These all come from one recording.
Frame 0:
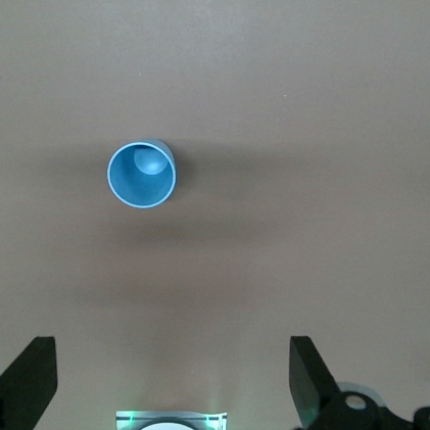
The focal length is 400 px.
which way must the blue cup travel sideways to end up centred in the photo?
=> right
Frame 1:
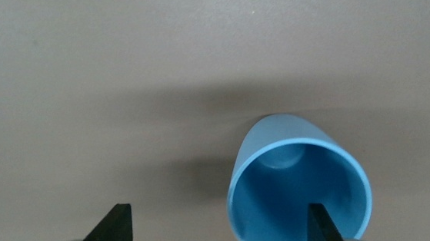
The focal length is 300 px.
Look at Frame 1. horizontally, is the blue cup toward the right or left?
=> right
